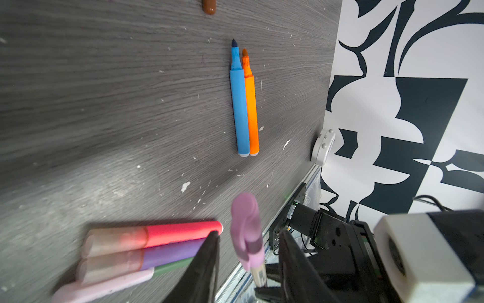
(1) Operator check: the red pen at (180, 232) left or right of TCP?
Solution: left
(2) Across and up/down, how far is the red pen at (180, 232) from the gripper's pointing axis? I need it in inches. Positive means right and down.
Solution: (-2.5, 2.1)
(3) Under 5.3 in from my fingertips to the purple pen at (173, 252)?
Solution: yes
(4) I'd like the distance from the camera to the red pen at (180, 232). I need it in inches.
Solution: 6.3
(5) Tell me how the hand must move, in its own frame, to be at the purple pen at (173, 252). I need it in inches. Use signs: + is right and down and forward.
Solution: (-2.7, 2.6, 1.5)
